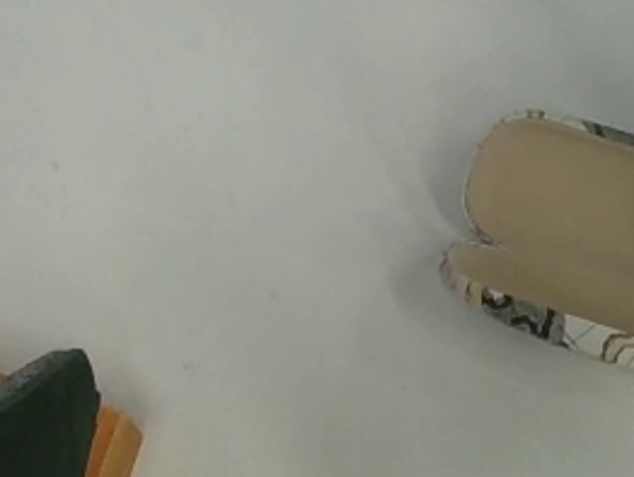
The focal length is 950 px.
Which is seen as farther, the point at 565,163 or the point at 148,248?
the point at 148,248

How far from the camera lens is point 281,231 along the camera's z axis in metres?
0.383

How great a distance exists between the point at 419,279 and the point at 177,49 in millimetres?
144

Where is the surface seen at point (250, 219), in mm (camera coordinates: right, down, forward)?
(-26, -8, 385)

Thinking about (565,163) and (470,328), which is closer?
(565,163)

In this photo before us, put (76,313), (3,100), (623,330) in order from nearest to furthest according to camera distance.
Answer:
(623,330) < (76,313) < (3,100)

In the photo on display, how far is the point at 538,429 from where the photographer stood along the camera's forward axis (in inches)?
14.10

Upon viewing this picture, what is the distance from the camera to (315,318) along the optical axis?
1.217 ft

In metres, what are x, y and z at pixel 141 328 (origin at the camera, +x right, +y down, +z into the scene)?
(-0.067, 0.034, 0.368)

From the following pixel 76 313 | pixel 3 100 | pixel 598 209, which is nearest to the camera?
pixel 598 209

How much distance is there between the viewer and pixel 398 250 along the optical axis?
0.382 metres

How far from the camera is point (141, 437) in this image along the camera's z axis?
345mm

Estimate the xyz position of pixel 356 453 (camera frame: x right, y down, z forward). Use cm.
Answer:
(1.5, 8.1, 35.3)

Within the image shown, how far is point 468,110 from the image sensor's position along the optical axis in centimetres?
40.5

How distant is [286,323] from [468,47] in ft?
0.489

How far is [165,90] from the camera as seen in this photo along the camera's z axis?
0.404 meters

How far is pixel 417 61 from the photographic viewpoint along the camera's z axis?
1.354 feet

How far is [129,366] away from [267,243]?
72 millimetres

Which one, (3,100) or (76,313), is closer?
(76,313)

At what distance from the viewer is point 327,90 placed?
40.6cm

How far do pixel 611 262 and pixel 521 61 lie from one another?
11.3 centimetres

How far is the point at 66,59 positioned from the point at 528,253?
210 mm
